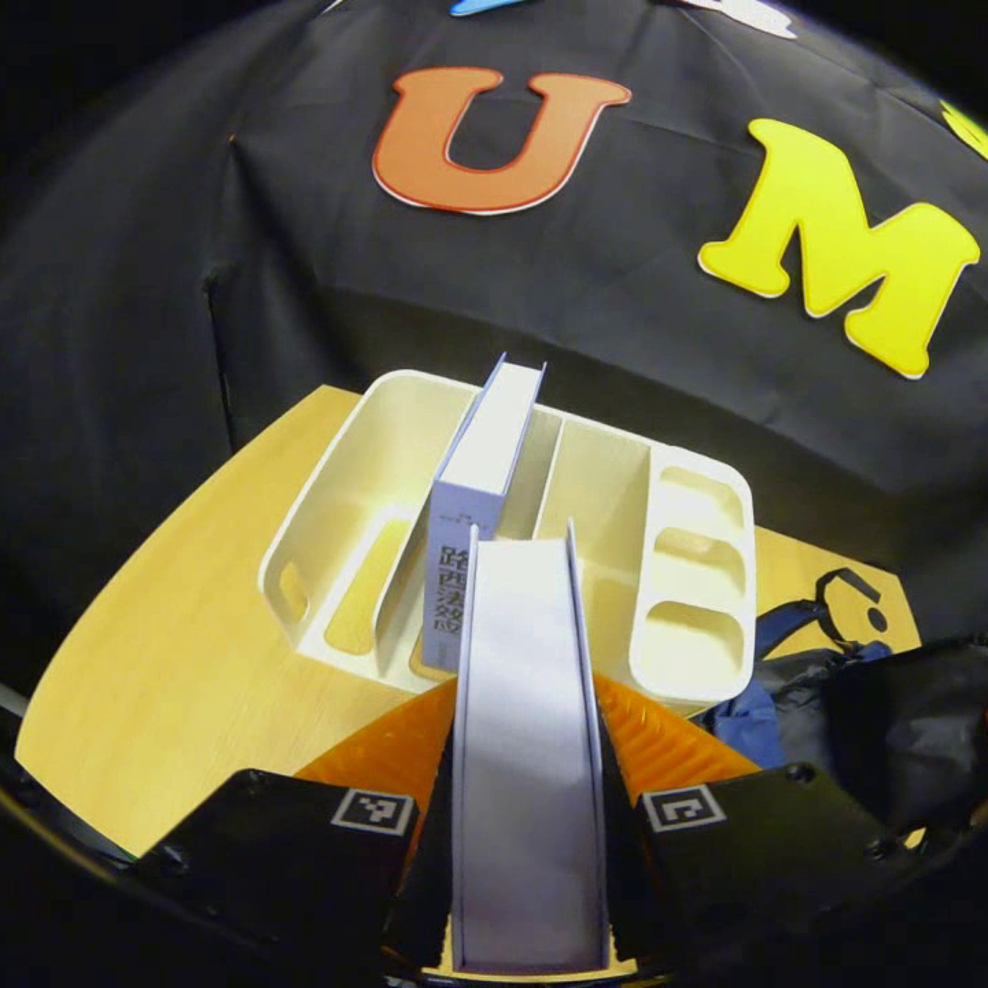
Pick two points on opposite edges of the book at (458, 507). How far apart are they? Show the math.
True span ≈ 3.2 cm
Endpoints: (429, 499), (499, 520)
Apparent span = √((499 - 429)² + (520 - 499)²) = 73 px
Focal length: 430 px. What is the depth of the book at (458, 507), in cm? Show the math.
Depth = focal length × true span / apparent span = 430 × 3.2 / 73 = 18.8 cm
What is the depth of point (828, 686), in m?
0.348
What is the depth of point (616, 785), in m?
0.077
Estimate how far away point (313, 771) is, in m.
0.073
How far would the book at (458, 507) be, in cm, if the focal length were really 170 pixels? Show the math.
Depth = focal length × true span / apparent span = 170 × 3.2 / 73 = 7.5 cm
